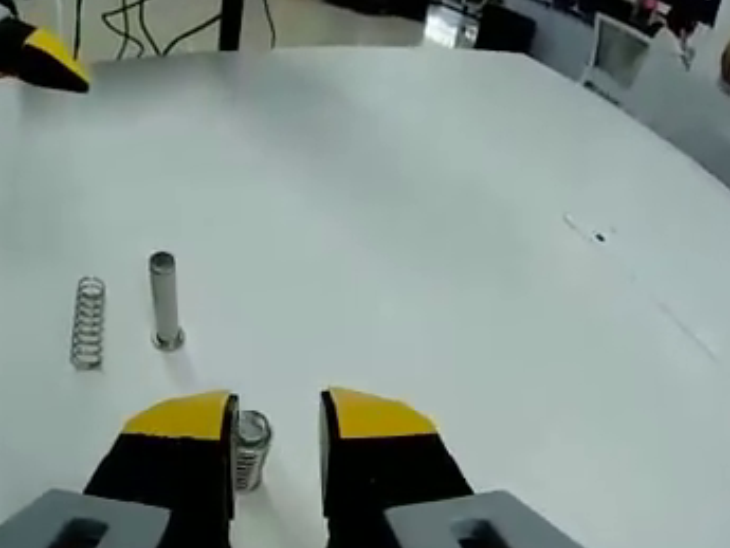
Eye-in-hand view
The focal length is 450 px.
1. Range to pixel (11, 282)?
201 millimeters
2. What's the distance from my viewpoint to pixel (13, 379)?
165 millimeters
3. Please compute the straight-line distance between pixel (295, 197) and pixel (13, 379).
230 millimeters
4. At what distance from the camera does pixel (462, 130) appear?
505 millimeters
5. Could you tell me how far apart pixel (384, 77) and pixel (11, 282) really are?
532 millimeters
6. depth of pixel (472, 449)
215 millimeters
